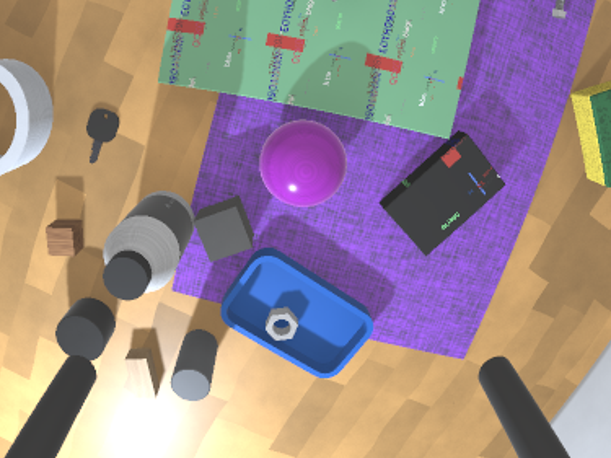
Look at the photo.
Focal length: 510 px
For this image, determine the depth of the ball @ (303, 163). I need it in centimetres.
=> 35.6
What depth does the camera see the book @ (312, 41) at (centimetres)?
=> 37.0
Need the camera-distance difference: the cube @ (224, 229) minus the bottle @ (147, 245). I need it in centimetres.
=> 7.0
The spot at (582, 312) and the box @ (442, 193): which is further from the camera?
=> spot at (582, 312)
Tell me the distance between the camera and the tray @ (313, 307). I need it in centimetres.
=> 46.0
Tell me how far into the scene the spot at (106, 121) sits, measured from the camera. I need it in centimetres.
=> 40.0
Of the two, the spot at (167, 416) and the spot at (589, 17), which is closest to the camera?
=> spot at (589, 17)
